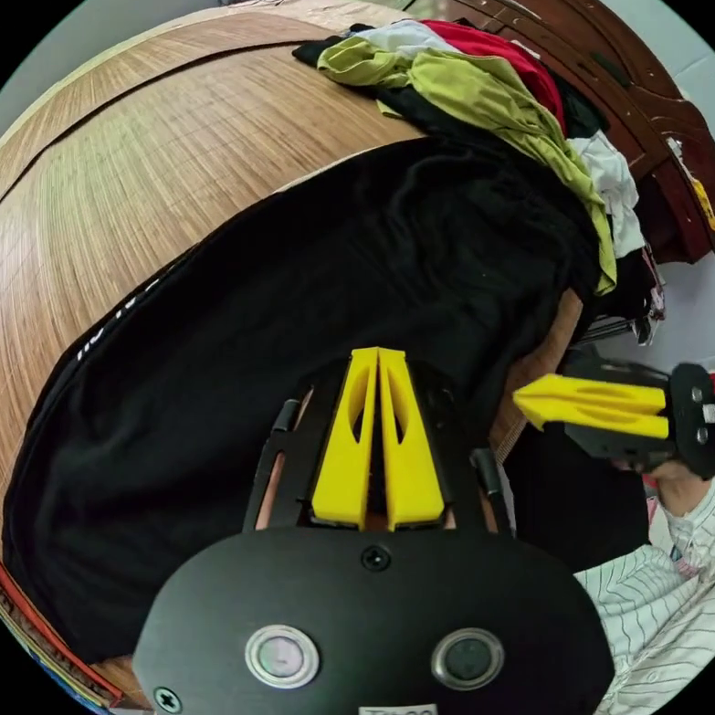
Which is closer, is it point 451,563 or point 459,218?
point 451,563

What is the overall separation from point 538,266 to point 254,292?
1.088 feet

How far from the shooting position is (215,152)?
231 mm

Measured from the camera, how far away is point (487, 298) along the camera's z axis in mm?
243

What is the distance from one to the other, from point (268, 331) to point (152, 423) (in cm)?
11.9

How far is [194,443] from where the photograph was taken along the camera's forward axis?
0.530 feet

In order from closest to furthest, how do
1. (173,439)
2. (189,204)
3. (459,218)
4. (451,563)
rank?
(451,563) → (173,439) → (189,204) → (459,218)

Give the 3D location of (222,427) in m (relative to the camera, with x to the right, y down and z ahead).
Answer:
(-0.099, 0.050, 0.170)

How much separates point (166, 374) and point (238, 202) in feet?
0.61

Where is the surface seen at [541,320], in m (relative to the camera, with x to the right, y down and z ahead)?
(0.213, -0.043, 0.249)

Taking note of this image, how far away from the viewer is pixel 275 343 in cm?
20.1

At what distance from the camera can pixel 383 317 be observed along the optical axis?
0.23 m

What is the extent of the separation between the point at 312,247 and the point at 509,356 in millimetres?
222

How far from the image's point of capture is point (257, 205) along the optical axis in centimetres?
20.2

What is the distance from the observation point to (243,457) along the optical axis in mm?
169

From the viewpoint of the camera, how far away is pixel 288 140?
10.19 inches

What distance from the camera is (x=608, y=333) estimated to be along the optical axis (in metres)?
0.74

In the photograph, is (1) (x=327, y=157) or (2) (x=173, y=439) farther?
(1) (x=327, y=157)

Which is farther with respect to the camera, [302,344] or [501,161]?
[501,161]

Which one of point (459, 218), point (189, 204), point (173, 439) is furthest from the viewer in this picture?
point (459, 218)

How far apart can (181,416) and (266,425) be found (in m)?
0.07

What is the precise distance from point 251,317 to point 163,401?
0.321 ft

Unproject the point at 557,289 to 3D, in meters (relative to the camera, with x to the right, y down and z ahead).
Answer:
(0.257, -0.090, 0.262)
